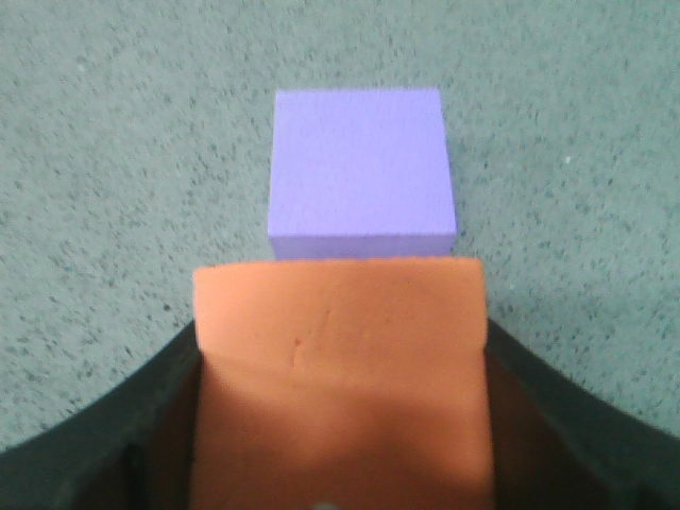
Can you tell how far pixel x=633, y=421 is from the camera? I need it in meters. 0.074 meters
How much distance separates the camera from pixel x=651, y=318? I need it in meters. 0.211 meters
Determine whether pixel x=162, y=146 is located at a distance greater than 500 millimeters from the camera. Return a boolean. False
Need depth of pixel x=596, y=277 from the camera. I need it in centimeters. 21.9 centimeters
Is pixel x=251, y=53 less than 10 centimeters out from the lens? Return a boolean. False
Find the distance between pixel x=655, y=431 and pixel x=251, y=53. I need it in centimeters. 26.1 centimeters
